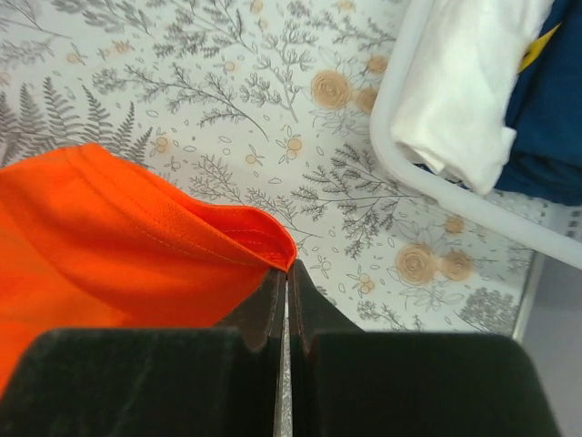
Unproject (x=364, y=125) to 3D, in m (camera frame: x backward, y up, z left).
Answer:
(-0.340, 0.093, -0.069)

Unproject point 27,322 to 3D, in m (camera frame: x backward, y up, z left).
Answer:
(-0.181, -0.051, 0.135)

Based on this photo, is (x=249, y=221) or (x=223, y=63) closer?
(x=249, y=221)

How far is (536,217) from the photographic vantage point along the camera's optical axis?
1.150 ft

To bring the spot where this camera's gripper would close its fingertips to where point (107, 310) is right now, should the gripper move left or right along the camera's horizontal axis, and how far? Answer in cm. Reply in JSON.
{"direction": "left", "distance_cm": 9.7}

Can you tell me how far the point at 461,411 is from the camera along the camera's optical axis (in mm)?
30

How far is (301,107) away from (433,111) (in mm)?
118

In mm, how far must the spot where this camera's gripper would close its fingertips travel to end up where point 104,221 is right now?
85

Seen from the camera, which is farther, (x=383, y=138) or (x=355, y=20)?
(x=355, y=20)

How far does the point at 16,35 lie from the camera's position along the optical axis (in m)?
0.304

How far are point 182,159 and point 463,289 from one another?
0.933 feet

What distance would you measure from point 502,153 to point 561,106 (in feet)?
0.234

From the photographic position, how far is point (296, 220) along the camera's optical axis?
0.320 metres

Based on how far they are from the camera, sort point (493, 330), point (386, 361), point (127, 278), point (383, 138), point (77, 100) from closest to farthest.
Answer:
point (386, 361) < point (127, 278) < point (383, 138) < point (77, 100) < point (493, 330)

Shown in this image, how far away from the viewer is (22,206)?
6.70 inches

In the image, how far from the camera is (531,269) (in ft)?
1.145

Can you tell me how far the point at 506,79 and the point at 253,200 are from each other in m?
0.233

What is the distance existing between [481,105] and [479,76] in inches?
0.87

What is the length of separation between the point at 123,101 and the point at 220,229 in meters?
0.228

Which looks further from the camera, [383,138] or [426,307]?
[426,307]

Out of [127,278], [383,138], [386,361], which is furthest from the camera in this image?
[383,138]

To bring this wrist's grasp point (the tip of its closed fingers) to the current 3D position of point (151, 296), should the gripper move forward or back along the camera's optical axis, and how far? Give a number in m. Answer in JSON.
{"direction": "forward", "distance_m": 0.026}

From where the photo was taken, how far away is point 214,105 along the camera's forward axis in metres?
0.322

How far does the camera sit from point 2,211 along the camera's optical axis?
0.173m

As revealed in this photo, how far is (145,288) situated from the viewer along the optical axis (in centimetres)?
17.4

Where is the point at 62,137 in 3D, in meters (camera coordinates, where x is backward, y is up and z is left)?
(-0.299, 0.071, 0.194)

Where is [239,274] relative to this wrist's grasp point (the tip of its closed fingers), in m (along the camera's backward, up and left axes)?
(-0.004, -0.003, 0.021)
